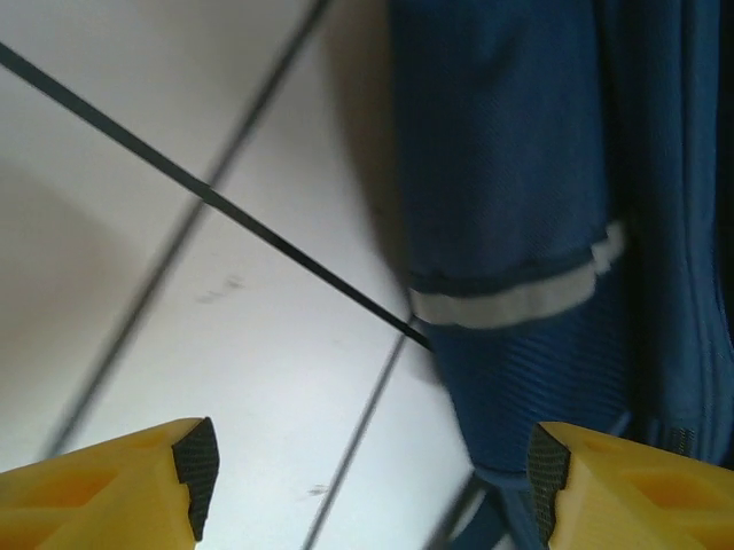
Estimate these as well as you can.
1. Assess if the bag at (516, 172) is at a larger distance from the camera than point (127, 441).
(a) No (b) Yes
b
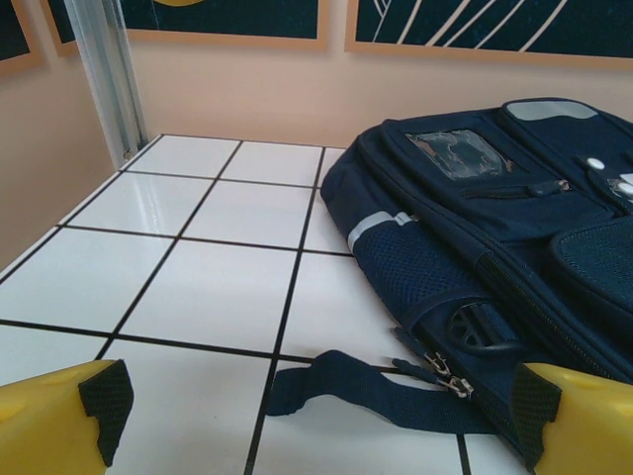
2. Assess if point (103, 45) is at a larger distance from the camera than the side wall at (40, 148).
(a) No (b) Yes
b
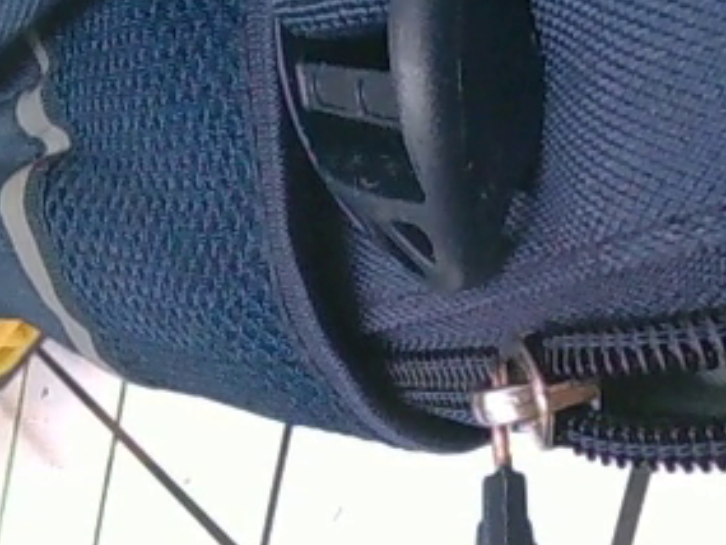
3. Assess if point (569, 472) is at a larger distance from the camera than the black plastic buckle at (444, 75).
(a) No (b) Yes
b
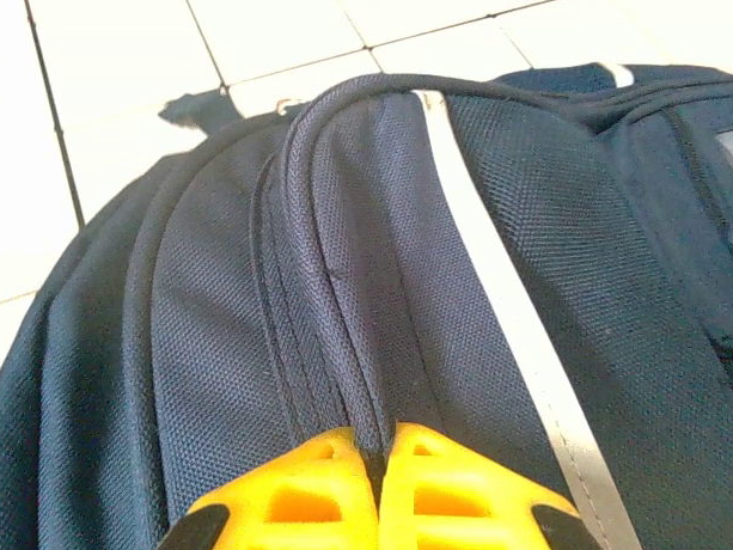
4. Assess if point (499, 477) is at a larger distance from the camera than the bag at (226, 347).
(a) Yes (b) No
b
